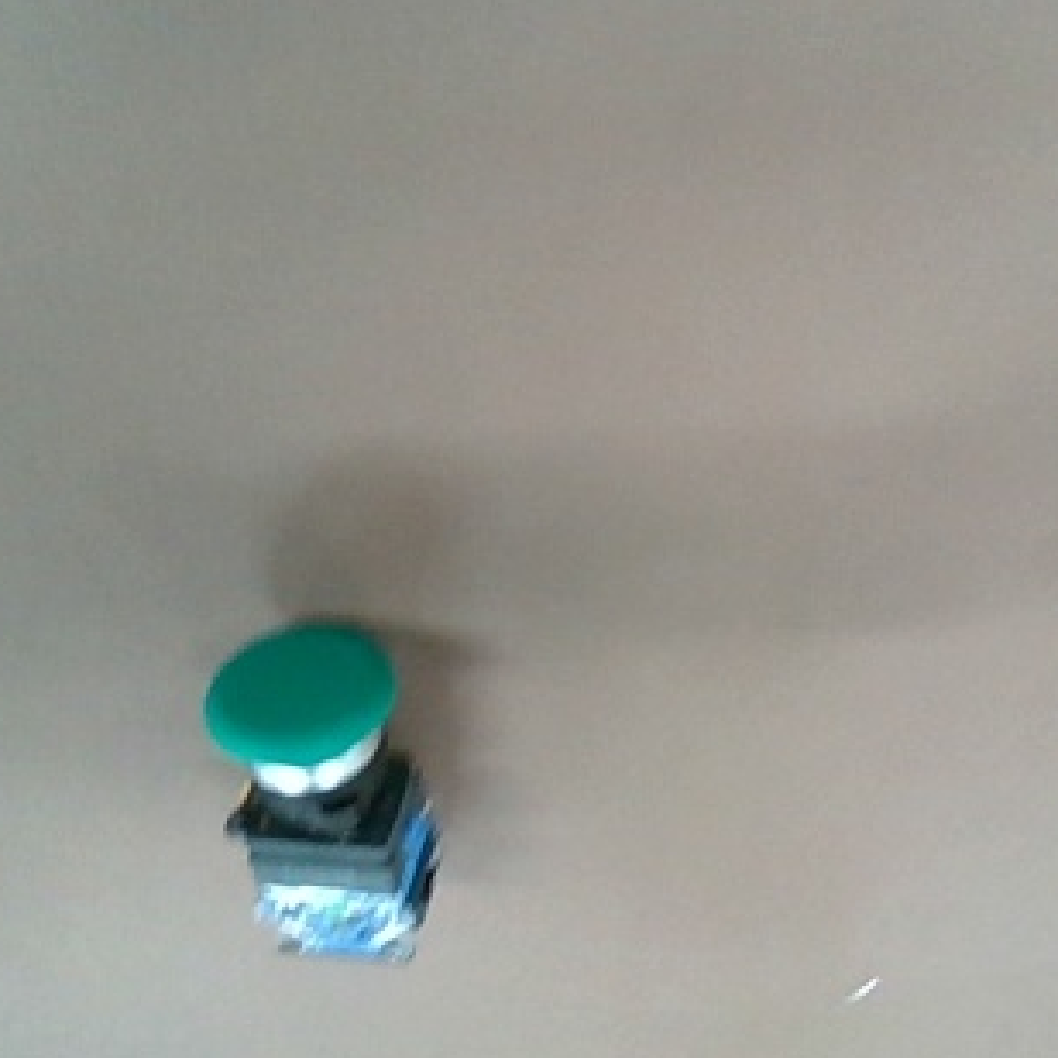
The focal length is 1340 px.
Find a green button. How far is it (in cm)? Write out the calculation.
Position in the image: (307, 692)
Endpoints: (215, 740), (384, 656)
Size in pixels = sqrt((384 - 215)^2 + (740 - 656)^2) = 189 px
Actual size ≈ 3.7 cm
Depth = focal length * actual size / size in pixels = 1340 * 3.7 / 189 = 26.2 cm
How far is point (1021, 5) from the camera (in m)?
0.20
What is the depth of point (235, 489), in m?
0.26
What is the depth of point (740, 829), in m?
0.31
